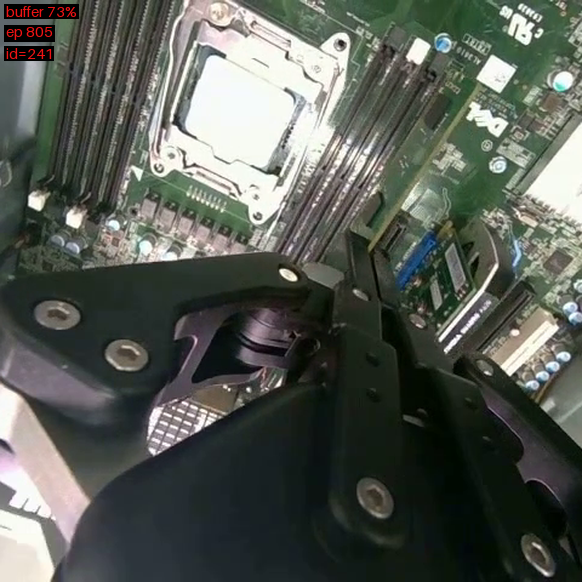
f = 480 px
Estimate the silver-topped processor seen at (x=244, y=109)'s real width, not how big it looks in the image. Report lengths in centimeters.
Side to side, the width of the silver-topped processor seen at (x=244, y=109) is about 4.3 centimeters.
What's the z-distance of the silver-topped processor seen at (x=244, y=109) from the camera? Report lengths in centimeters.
The distance between the lens and the silver-topped processor seen at (x=244, y=109) is 22.0 centimeters.
